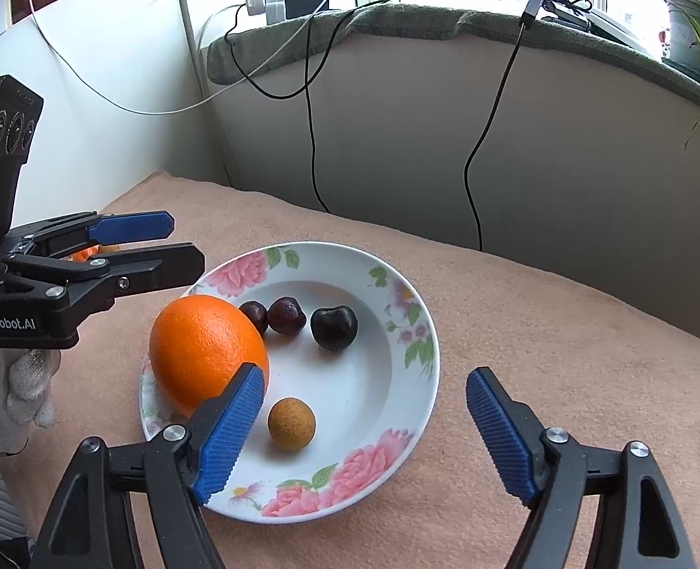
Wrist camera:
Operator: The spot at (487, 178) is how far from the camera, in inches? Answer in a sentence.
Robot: The z-distance from the camera to the spot at (487, 178) is 12.7 inches.
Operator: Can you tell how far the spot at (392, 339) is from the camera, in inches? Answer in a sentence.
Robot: The spot at (392, 339) lies at roughly 7.0 inches from the camera.
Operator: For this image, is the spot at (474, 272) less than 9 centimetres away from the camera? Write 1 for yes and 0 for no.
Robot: 0
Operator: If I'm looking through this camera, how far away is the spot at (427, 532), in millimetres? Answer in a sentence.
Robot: The camera sees the spot at (427, 532) at a depth of 118 millimetres.
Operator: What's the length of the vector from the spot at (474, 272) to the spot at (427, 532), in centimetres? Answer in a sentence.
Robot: Measured point to point, the spot at (474, 272) and the spot at (427, 532) are 18.2 centimetres apart.
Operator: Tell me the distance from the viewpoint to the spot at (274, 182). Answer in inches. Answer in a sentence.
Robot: The spot at (274, 182) is at a depth of 21.0 inches.
